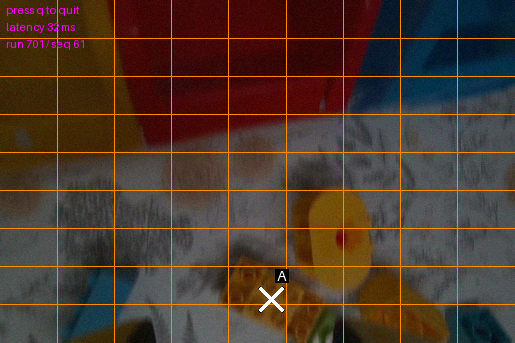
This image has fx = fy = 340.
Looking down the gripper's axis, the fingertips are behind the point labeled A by 4 inches.
